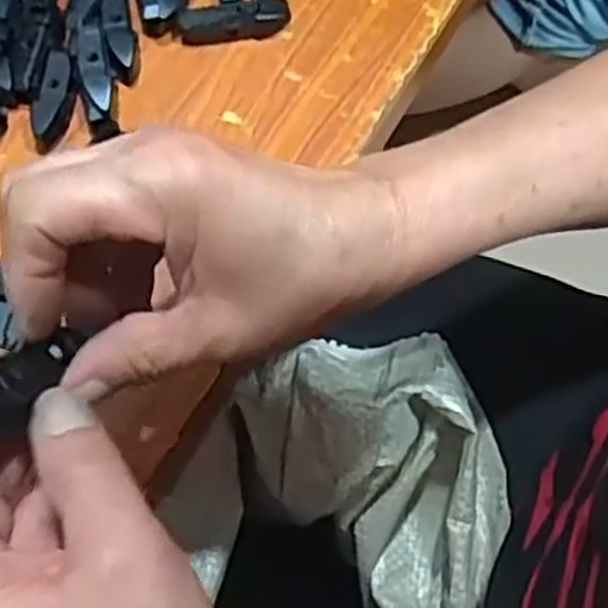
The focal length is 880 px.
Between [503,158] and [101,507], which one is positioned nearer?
[101,507]

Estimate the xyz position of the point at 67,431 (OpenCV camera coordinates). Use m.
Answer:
(-0.070, 0.038, 0.263)

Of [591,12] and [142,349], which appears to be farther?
[591,12]

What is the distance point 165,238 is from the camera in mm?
260

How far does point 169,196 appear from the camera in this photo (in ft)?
0.84

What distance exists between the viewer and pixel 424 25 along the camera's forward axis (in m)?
0.44

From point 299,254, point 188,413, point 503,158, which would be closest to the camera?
point 299,254

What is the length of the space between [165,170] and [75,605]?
0.396 feet

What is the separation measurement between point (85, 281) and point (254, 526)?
0.32 meters

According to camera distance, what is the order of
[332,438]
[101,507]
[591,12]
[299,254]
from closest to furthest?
[101,507], [299,254], [332,438], [591,12]

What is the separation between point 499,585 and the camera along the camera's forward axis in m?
0.41

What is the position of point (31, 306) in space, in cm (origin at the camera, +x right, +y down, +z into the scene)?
(-8.2, 0.1, 26.7)

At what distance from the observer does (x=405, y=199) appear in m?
0.29

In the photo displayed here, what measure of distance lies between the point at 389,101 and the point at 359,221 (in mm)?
161

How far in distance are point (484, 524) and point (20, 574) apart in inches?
10.87

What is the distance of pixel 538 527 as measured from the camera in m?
0.40

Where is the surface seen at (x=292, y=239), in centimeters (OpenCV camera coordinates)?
(-0.4, -2.0, 26.9)

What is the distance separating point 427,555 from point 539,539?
0.307 ft

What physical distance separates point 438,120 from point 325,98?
1.688ft

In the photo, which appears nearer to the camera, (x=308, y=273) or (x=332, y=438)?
(x=308, y=273)

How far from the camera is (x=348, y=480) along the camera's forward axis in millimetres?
419

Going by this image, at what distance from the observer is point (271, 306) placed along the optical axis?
10.67 inches

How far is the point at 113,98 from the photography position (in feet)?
1.36
